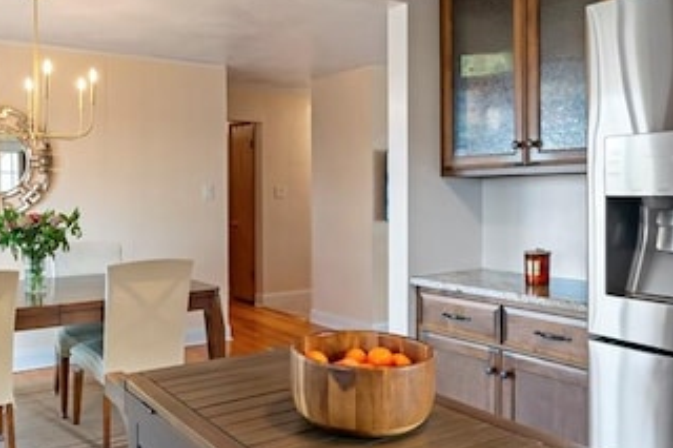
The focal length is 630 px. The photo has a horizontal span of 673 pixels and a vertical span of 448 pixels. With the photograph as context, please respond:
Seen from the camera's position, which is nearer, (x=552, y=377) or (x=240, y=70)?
(x=552, y=377)

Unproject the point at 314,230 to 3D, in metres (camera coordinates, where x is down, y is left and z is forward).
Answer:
(0.05, 0.23, 6.18)

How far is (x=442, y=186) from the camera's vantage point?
9.76ft

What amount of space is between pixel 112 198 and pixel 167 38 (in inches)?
52.2

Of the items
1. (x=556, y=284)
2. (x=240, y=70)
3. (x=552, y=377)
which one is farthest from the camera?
(x=240, y=70)

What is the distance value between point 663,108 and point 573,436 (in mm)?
1166

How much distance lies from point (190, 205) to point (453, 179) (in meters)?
2.82

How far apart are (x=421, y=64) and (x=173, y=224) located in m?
2.92

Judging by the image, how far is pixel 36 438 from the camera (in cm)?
326

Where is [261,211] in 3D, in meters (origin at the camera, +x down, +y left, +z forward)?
(-0.14, 0.82, 6.79)

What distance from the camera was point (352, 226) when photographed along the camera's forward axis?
579 cm

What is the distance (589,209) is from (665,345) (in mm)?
434

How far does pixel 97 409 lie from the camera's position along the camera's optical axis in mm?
3739

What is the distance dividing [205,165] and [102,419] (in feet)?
7.70

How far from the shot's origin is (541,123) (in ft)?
8.49

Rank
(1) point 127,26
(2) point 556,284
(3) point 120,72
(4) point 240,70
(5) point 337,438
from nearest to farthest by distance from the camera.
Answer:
(5) point 337,438
(2) point 556,284
(1) point 127,26
(3) point 120,72
(4) point 240,70

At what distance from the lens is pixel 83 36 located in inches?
165

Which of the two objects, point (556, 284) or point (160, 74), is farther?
point (160, 74)

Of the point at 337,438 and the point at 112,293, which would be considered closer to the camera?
the point at 337,438

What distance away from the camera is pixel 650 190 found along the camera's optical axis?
1.87 meters

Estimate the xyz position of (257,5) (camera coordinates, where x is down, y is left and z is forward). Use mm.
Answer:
(-1255, 459, 3556)

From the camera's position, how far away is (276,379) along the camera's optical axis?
139 cm

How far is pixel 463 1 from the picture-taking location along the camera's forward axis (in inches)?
112
